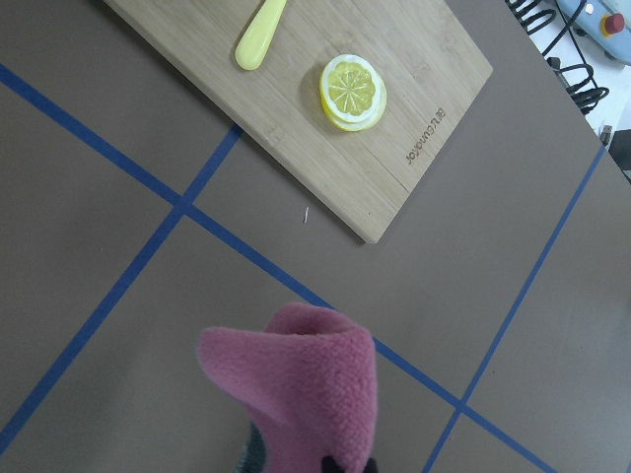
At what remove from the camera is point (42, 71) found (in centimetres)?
32.2

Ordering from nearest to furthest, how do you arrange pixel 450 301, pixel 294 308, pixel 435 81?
pixel 294 308, pixel 435 81, pixel 450 301

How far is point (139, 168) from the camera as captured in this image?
0.356 meters

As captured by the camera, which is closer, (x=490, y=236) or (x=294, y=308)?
(x=294, y=308)

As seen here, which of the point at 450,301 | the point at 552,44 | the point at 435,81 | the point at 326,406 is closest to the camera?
the point at 326,406

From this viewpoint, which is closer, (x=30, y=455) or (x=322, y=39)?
(x=30, y=455)

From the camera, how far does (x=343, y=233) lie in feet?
1.455

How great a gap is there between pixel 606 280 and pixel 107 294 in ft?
2.098

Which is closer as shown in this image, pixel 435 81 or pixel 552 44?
pixel 435 81

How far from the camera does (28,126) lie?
321mm

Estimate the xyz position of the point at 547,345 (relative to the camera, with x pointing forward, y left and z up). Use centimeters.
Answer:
(59.7, -30.2, -13.9)

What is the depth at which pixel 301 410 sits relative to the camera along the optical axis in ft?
0.478

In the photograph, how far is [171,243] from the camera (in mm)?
371

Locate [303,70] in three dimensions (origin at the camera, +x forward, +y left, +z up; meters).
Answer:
(0.396, 0.011, 0.146)

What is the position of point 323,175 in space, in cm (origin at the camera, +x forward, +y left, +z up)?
(41.3, -0.7, 5.7)

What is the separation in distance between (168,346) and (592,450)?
25.01 inches

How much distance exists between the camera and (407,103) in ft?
1.474

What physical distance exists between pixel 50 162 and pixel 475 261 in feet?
1.411

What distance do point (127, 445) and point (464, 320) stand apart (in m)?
0.366

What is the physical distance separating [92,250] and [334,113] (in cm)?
22.3

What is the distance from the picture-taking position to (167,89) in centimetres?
36.1

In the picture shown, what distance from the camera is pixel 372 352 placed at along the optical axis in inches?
5.85

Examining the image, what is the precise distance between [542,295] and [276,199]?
15.07 inches
